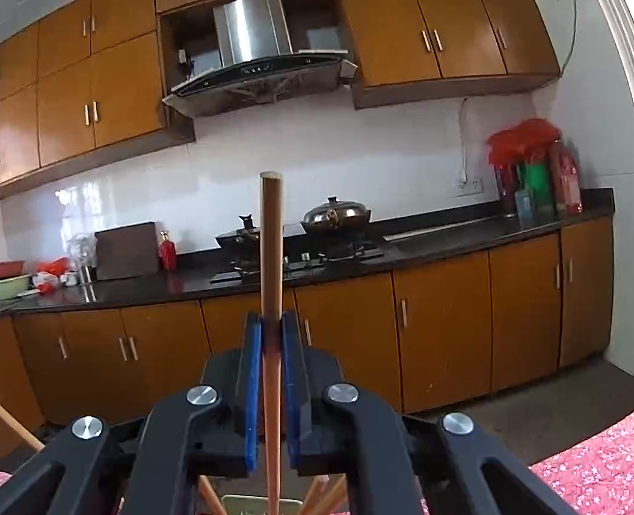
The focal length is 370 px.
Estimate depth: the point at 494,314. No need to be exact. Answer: Looks like 57 in.
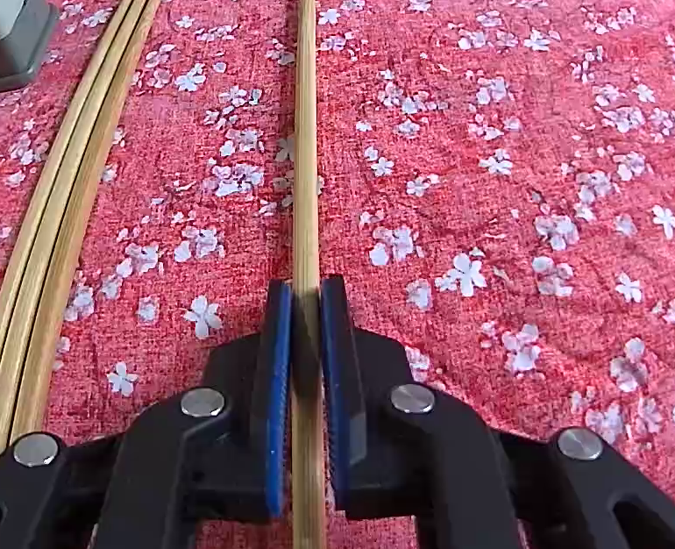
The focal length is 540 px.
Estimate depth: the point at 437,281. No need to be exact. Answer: Looks like 5 in.
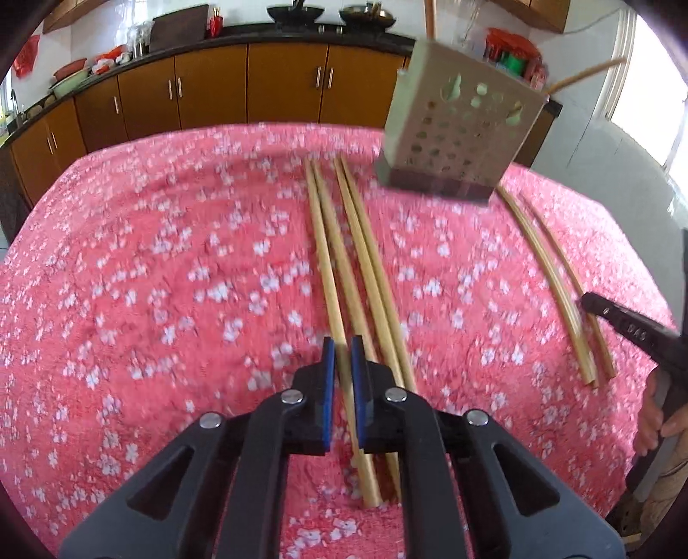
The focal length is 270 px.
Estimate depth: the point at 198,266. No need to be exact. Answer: Looks like 6 in.
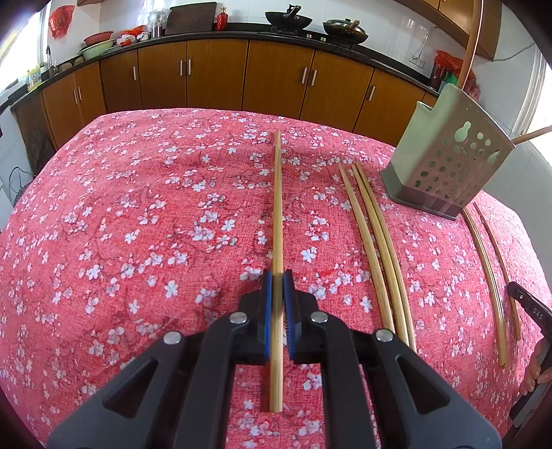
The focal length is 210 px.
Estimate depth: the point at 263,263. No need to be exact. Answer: Looks like 5 in.
